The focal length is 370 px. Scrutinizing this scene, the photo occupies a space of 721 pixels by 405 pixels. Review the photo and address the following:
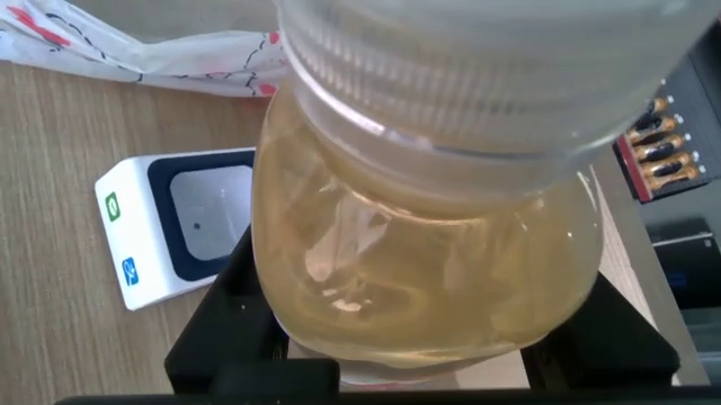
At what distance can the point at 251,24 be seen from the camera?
0.378 metres

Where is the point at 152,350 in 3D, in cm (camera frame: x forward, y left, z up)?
(25.3, 14.4, -10.4)

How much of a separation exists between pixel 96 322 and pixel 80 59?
0.589 ft

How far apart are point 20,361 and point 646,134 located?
6.901 feet

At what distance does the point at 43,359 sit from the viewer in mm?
213

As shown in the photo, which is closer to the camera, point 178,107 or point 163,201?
point 163,201

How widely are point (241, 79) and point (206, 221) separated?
5.84 inches

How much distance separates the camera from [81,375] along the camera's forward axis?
0.223m

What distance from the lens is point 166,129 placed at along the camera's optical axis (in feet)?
1.024

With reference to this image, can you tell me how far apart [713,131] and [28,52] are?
2.159 meters

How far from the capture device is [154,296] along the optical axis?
22.5cm

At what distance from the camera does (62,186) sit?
0.808 ft

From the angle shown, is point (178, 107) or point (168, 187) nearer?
point (168, 187)

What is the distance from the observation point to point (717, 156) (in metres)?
1.532

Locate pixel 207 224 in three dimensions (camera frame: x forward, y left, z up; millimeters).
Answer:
(250, 103, -16)

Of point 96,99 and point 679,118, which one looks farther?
point 679,118

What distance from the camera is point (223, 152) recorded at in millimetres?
272
